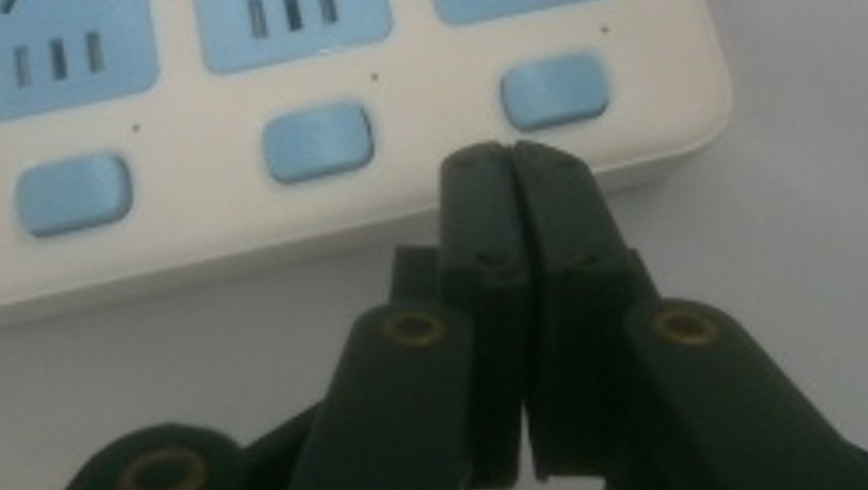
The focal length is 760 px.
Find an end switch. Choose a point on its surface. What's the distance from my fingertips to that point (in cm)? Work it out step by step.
Where the fingertips would meet: pixel (500, 198), depth ≈ 11.2 cm
End switch: pixel (554, 89), depth ≈ 13.4 cm
Forward = object depth − fingertip depth = 13.4 − 11.2 = 2.2 cm
Right of the fingertips ≈ 1.1 cm
Down from the fingertips ≈ -1.8 cm
Distance = √(forward² + right² + down²) = √(2.2² + 1.1² + (-1.8)²) = 3.0 cm
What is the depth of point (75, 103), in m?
0.13
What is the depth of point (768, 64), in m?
0.17
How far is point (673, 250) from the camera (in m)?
0.16
